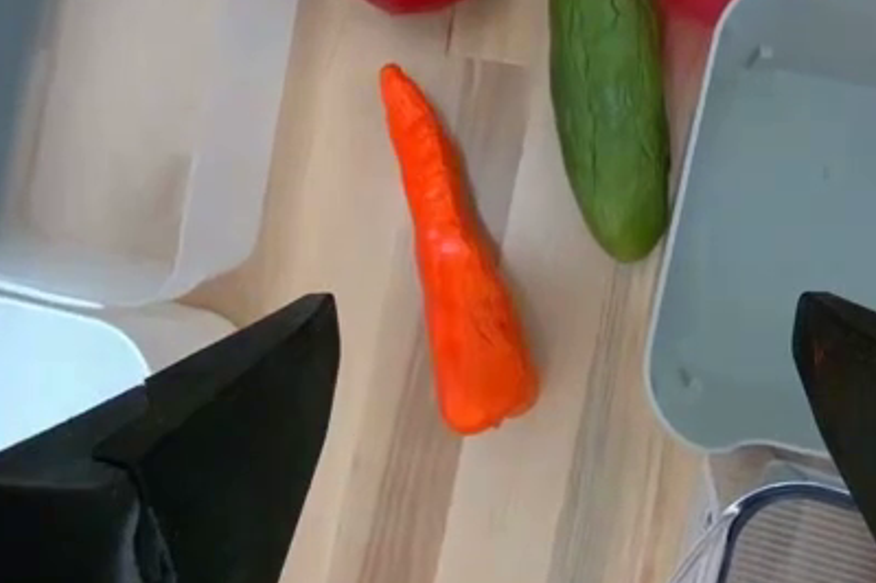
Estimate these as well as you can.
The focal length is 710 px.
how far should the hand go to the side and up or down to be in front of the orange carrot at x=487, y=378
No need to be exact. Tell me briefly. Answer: Roughly 1 in to the left and 3 in down.
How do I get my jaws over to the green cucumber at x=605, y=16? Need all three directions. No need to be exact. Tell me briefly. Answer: It needs 1 in to the right, 1 in up and 6 in forward.
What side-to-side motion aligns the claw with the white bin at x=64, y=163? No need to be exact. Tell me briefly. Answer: 8 in to the left, roughly.
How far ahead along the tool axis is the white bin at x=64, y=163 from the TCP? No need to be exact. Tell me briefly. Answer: About 8 in, forward only.
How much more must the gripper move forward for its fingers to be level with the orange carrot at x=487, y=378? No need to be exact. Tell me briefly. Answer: Around 5 in to go.
